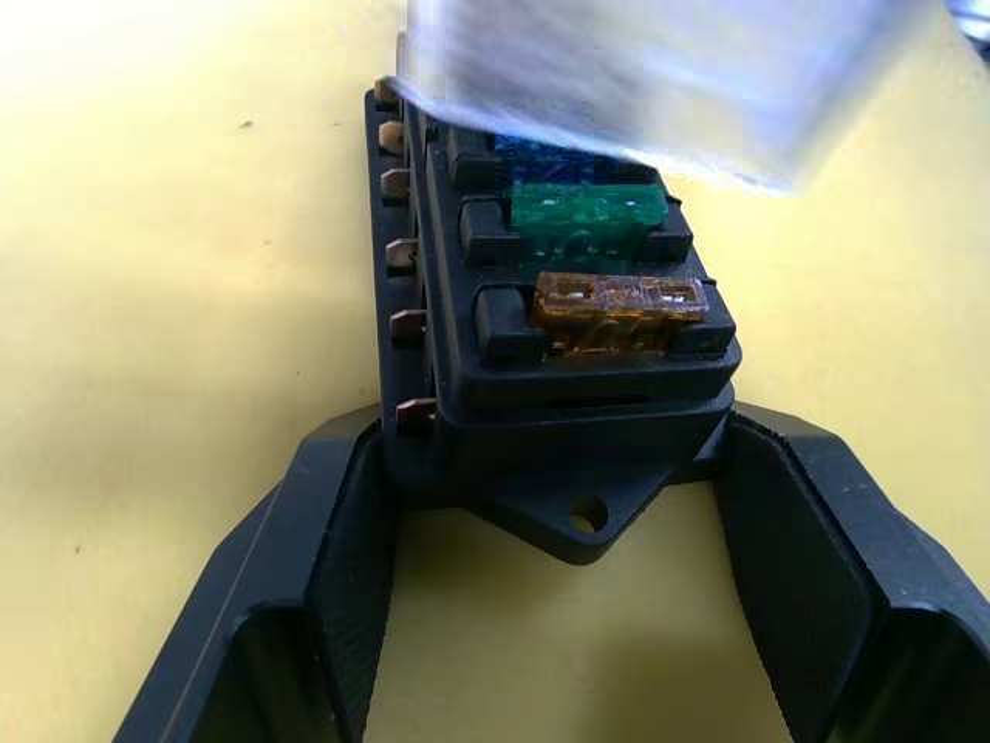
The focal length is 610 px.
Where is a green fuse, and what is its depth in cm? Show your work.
Pixel: (579, 223)
Opposite edges: (512, 222), (661, 222)
Size in pixels = 661 - 512 = 149 px
Real size: about 2.0 cm
Distance from the camera = focal length * real size / size in pixels = 610 * 2.0 / 149 = 8.2 cm
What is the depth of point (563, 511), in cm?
8.0
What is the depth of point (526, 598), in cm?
8.9
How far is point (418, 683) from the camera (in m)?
0.08
